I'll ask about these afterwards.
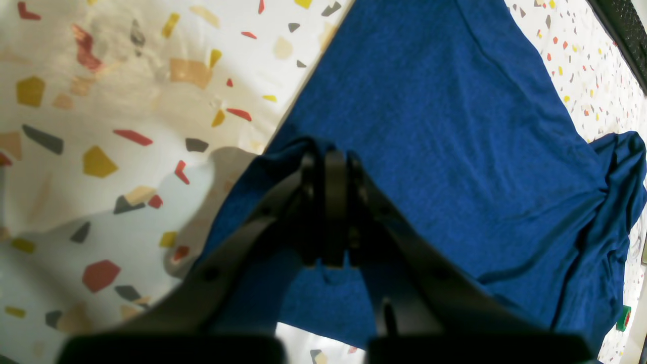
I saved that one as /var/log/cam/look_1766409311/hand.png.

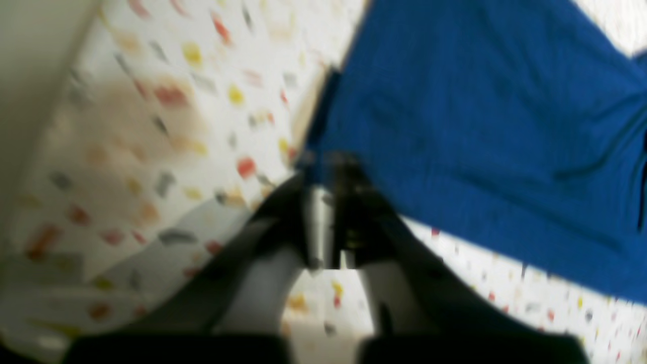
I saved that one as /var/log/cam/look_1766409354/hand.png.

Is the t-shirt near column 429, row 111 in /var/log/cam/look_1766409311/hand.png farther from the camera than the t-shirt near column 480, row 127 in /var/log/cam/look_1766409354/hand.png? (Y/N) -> N
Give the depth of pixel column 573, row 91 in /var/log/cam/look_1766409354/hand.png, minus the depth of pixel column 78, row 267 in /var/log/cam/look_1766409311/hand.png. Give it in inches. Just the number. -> 6.4
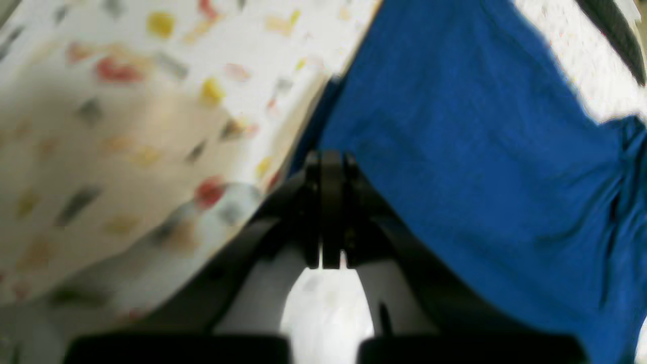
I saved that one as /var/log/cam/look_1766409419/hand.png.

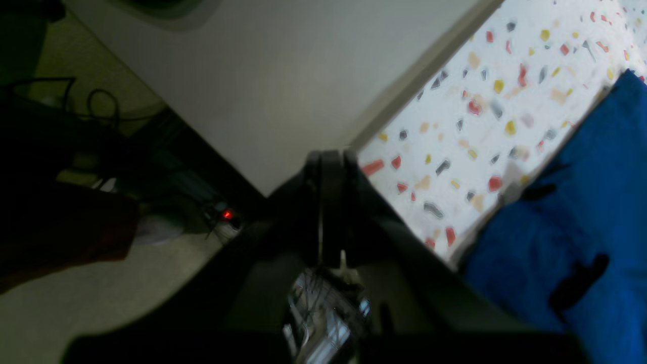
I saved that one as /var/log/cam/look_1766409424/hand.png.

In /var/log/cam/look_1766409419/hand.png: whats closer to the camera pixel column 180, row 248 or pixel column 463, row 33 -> pixel column 180, row 248
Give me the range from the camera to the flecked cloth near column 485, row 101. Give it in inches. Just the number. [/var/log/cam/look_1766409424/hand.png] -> 8.8
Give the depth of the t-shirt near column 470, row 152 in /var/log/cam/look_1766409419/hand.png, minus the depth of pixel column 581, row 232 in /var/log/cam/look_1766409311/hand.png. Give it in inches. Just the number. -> -4.9
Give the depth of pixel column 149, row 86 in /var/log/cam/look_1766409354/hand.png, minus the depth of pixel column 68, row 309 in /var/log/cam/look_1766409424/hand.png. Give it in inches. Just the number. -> -25.2
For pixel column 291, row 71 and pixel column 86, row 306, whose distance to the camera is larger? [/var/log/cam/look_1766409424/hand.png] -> pixel column 86, row 306
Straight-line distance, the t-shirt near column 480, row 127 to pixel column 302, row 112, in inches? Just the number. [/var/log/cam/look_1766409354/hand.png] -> 6.5
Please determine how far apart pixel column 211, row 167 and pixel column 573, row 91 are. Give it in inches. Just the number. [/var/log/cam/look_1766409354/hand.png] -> 14.3
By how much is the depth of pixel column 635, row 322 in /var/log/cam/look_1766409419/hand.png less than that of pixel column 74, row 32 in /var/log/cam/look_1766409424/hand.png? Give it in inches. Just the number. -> 18.4
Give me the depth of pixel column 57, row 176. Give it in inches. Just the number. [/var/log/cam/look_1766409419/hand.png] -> 4.3
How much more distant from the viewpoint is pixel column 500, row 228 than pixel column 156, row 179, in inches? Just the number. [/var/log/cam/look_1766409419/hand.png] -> 4.5
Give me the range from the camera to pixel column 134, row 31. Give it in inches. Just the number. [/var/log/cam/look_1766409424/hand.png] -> 6.9
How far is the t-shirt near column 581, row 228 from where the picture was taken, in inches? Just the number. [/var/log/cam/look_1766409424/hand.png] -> 8.8
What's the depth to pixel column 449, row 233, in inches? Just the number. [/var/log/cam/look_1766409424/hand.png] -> 8.5
